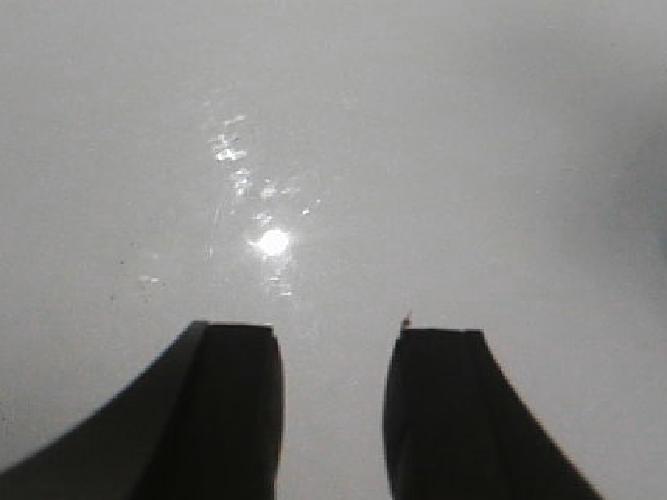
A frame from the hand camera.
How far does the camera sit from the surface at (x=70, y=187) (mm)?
Looks like 441 millimetres.

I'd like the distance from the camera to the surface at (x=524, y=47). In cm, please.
Roughly 48.7 centimetres from the viewpoint.

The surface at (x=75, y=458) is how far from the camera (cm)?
Somewhere near 8.0 centimetres.

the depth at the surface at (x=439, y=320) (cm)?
The depth is 39.6 centimetres.

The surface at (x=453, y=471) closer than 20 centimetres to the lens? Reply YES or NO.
YES

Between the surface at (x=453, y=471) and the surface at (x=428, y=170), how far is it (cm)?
That's roughly 36.6 centimetres.

